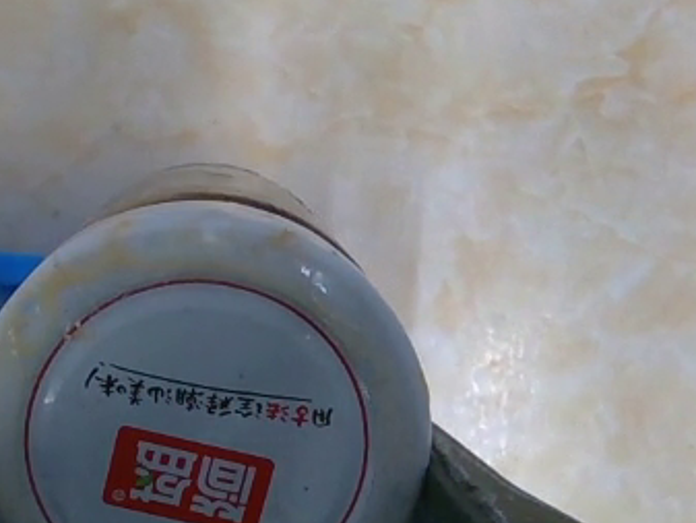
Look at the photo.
Say the depth of the surface at 387,220. Answer in inches. Number only. Answer: 15.6
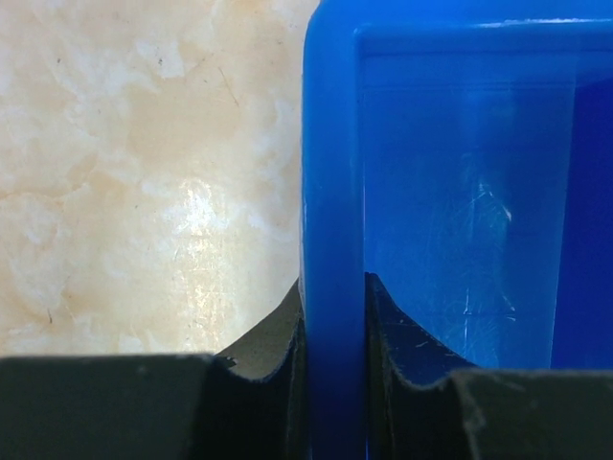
Say the depth of the surface at 237,421. Answer in inches. Number only. Answer: 2.0
